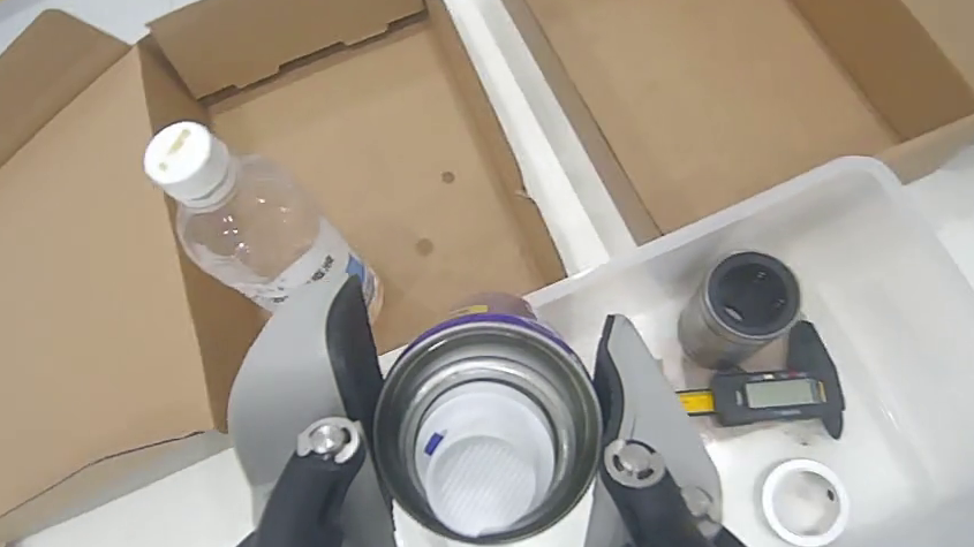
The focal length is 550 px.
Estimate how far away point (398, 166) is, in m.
0.416
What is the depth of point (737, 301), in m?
0.310
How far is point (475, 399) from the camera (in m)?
0.106
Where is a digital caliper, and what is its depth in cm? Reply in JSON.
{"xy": [772, 396], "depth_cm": 32.4}
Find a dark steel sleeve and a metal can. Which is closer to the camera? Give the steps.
Dark steel sleeve: pixel (738, 309), depth ≈ 30.8 cm
Metal can: pixel (484, 430), depth ≈ 10.3 cm
Depths: 10.3 < 30.8
Closer: metal can
